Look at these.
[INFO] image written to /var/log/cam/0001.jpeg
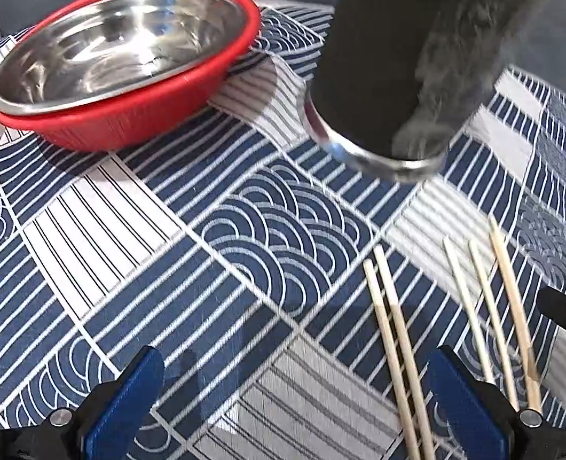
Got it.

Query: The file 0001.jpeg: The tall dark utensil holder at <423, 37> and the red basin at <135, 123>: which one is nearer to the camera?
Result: the tall dark utensil holder
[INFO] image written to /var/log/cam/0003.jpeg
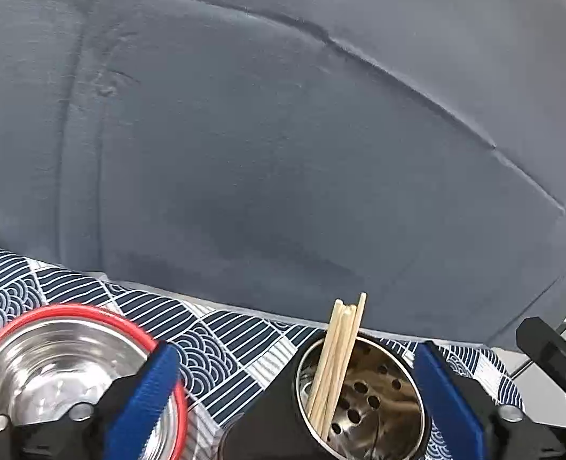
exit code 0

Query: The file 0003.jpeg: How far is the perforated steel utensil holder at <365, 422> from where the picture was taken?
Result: 22.3 cm
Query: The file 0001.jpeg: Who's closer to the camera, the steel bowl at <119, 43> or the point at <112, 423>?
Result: the point at <112, 423>
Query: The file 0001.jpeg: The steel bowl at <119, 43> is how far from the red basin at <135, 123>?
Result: 11.4 cm
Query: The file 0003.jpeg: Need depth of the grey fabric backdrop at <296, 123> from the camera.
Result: 26.5 cm
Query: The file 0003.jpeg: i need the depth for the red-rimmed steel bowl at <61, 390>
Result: 20.9 cm
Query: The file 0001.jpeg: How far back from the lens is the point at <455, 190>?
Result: 20.7 cm
